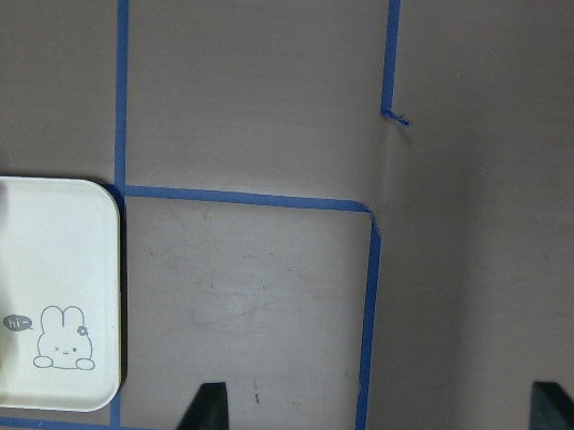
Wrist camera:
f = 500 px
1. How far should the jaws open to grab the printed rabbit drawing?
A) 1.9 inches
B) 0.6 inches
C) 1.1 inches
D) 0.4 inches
A
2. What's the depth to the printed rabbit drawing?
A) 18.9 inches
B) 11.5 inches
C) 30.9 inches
A
